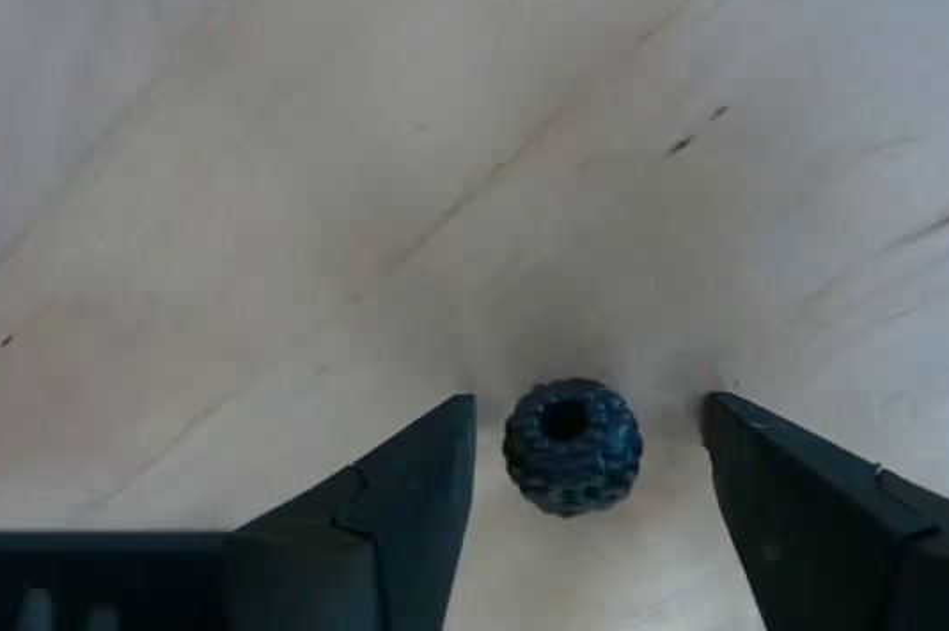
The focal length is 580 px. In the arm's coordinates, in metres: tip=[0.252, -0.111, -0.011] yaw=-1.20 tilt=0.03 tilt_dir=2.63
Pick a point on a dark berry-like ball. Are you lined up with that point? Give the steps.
Dark berry-like ball: at (572, 449)
Spot straight below the gripper: (578, 418)
Error right in the picture ~ -0.002 m
Error up in the picture ~ 0.003 m
Picture right, in the arm's axes = (cos(yaw), sin(yaw)) = (cos(-1.20), sin(-1.20)) = (0.362, -0.932)
Picture up, in the arm's axes = (-sin(yaw), cos(yaw)) = (0.932, 0.362)
Move = error right * picture right + error up * picture up = -0.002 * (0.362, -0.932) + 0.003 * (0.932, 0.362) = (0.002, 0.003) m
Goal = tip + move = (0.252, -0.111) + (0.002, 0.003) = (0.254, -0.108) m
Length of the move = sqrt(0.002**2 + 0.003**2) = 0.004 m
Lined up (within 0.02 m)? 0.004 < 0.02, so yes
